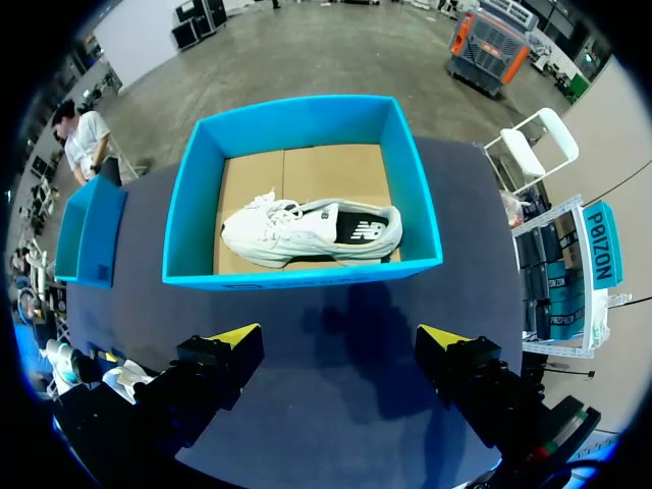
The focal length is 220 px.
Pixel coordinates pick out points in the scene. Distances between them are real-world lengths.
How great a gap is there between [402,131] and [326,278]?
255 millimetres

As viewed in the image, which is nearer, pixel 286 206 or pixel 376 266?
pixel 376 266

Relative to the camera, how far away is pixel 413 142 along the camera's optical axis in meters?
0.280

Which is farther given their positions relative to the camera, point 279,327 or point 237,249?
point 279,327

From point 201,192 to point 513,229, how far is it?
1.597m

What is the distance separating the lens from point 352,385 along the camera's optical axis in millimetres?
326

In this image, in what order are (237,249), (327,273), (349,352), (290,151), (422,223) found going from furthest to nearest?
(290,151) > (349,352) > (237,249) > (422,223) > (327,273)

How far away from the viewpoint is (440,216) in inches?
16.00

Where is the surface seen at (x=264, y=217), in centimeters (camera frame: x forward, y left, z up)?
(29.2, 10.9, 4.7)

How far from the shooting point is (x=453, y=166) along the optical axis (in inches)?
17.28

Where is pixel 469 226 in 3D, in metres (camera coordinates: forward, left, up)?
(0.404, -0.280, 0.052)

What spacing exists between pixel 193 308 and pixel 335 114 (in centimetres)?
46.5

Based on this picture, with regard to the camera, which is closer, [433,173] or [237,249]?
[237,249]

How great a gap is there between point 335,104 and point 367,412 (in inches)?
21.98

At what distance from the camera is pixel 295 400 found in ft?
1.032

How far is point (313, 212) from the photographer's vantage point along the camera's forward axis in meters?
0.288

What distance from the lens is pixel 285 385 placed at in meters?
0.321

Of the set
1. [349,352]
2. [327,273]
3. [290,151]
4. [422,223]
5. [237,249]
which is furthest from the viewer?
[290,151]

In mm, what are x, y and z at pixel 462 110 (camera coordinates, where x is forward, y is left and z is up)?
(1570, -1234, 1420)

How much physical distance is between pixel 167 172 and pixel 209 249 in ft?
1.026

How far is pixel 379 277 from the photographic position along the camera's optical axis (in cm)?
31.6

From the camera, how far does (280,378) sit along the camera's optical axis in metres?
0.324

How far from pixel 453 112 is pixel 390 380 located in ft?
7.318
